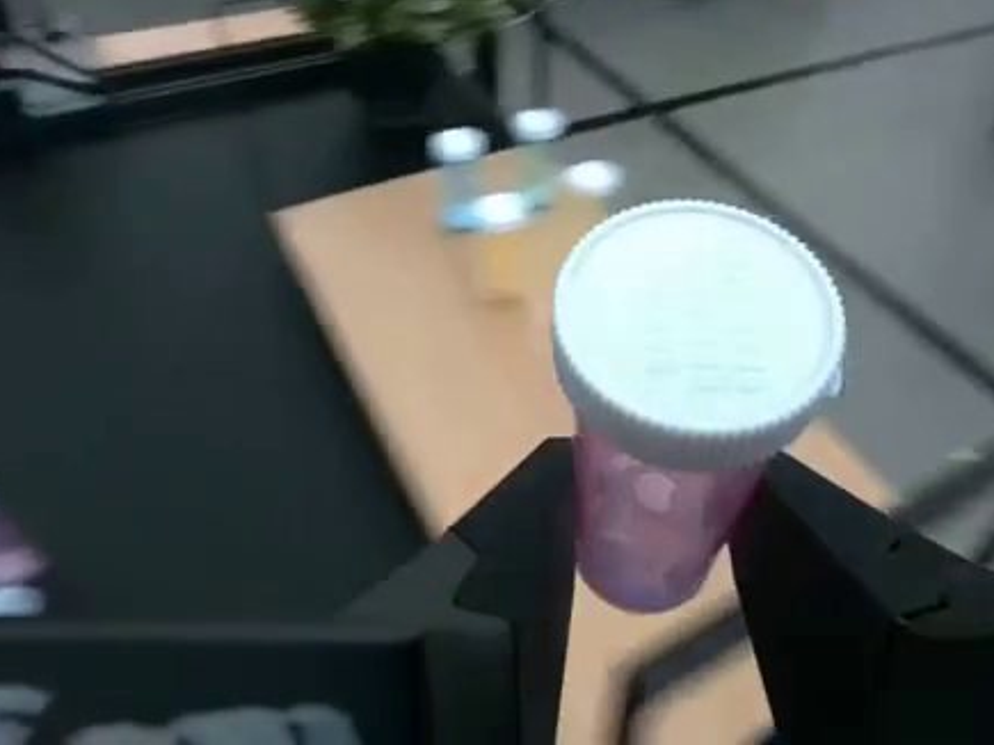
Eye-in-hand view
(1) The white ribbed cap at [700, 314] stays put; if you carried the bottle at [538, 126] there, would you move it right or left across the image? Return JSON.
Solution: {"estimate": "right"}
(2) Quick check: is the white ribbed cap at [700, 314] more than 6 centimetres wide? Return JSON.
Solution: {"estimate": false}
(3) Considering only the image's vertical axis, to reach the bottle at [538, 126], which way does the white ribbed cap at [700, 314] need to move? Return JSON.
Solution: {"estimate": "up"}
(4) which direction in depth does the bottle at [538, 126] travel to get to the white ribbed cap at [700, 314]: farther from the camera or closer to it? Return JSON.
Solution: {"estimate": "closer"}
